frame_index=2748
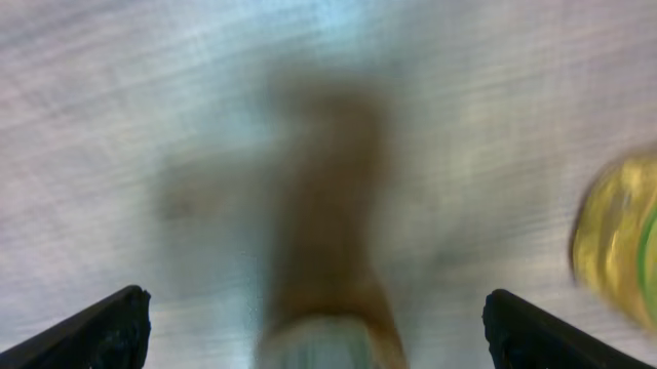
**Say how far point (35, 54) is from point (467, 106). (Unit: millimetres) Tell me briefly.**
Somewhere around 142 mm.

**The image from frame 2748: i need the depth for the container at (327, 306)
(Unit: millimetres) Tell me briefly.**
About 132 mm from the camera.

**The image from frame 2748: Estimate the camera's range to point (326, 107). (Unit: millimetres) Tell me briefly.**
Its depth is about 112 mm.

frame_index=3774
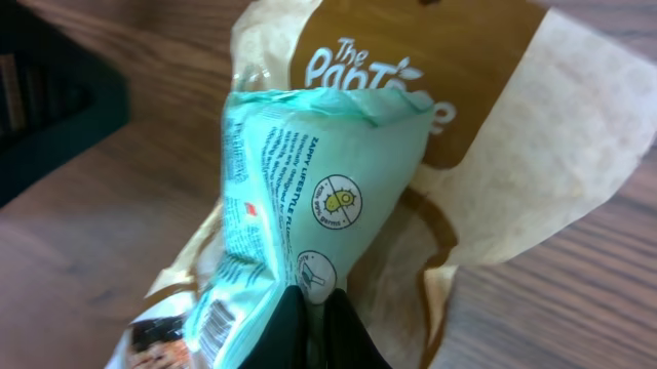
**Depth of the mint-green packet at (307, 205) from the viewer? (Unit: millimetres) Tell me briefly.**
Estimated at 88 mm.

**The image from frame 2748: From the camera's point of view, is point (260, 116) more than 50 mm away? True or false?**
True

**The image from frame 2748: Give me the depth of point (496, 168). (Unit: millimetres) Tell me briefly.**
Its depth is about 119 mm.

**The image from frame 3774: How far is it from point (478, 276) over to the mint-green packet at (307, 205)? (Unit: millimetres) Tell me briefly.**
approx 82 mm

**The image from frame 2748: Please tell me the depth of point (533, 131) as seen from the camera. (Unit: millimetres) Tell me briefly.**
About 116 mm from the camera.

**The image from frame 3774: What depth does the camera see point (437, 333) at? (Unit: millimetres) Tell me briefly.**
It's roughly 136 mm from the lens.

